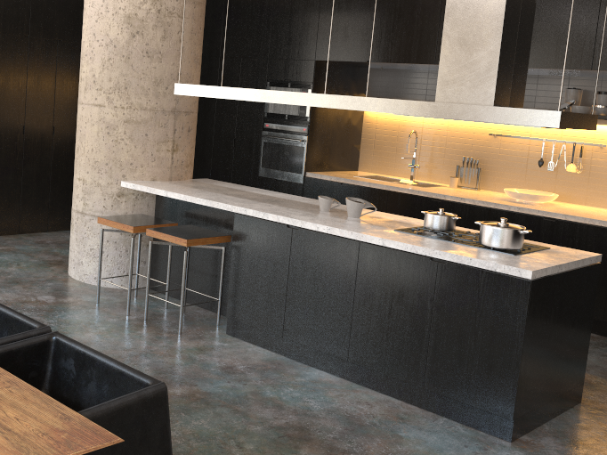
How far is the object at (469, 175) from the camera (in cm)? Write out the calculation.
Edge pixels: (467, 156), (467, 188)
Physical size ~ 33.0 cm
Size in pixels = 188 - 156 = 32 px
Focal length ~ 790 px
Distance = focal length * physical size / size in pixels = 790 * 33.0 / 32 = 814.7 cm
